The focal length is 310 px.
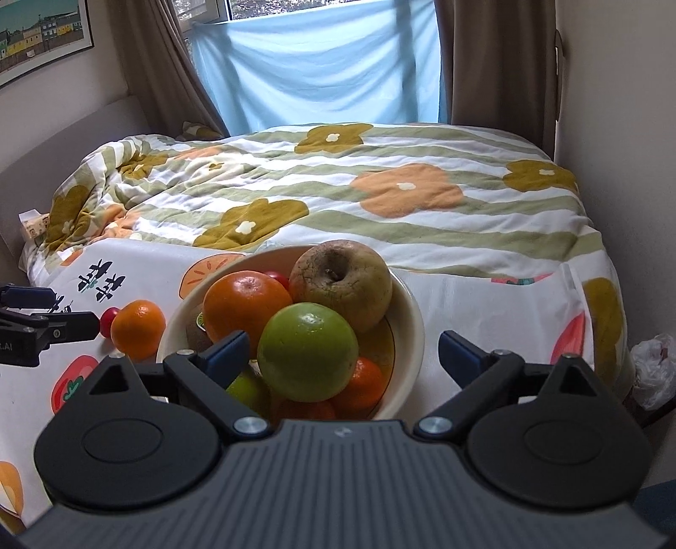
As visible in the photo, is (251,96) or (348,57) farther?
(251,96)

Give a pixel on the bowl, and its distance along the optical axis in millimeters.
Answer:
(412, 333), 204 millimeters

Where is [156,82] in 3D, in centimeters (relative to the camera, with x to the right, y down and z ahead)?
(-107.3, -102.5, 137.7)

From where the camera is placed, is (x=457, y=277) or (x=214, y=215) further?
(x=214, y=215)

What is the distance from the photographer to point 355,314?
0.659 feet

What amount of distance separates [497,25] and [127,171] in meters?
1.638

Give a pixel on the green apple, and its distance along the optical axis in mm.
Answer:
[308, 350], 127 mm

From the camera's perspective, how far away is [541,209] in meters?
0.599

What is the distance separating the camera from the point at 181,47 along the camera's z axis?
123.8 centimetres

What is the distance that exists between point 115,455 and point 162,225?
98.4 centimetres

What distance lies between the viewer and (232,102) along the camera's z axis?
152.9 cm

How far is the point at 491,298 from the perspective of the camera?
0.252 metres

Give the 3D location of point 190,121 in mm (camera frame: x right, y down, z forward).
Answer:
(-904, -827, 1602)

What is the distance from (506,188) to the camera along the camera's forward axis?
71.8 cm

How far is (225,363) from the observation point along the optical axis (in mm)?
107

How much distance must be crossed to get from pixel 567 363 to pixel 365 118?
155.0 cm

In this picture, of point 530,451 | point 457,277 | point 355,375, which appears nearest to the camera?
point 530,451

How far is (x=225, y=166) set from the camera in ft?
3.470

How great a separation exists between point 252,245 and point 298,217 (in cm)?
13.5
